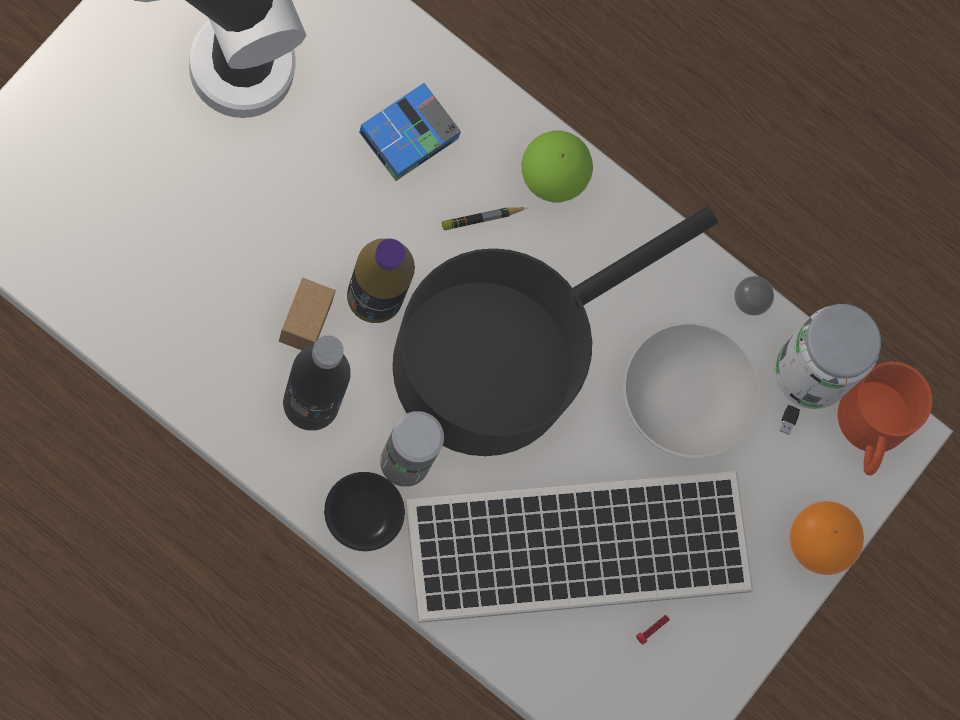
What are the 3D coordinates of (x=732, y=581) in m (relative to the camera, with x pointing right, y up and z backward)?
(0.267, -0.234, -2.993)

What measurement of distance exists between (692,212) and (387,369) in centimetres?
114.7

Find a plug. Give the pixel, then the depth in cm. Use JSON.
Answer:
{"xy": [789, 419], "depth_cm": 305.2}

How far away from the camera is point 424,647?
12.680 ft

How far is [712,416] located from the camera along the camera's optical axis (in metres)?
3.047

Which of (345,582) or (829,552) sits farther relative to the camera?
(345,582)

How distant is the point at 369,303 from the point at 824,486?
53.2cm

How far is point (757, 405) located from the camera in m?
3.015

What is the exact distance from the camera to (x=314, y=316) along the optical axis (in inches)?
116.80

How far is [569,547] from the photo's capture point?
297.8 cm

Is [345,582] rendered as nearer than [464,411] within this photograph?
No

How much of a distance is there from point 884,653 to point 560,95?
92.0cm

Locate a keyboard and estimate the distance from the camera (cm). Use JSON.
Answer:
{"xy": [577, 546], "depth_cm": 298.0}

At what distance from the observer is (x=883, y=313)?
4.068 metres

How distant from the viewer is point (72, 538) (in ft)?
12.592

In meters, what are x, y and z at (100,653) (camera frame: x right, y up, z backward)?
(-0.511, -0.395, -3.806)

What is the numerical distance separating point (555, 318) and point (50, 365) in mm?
1086

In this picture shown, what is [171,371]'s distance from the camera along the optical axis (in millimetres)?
2986
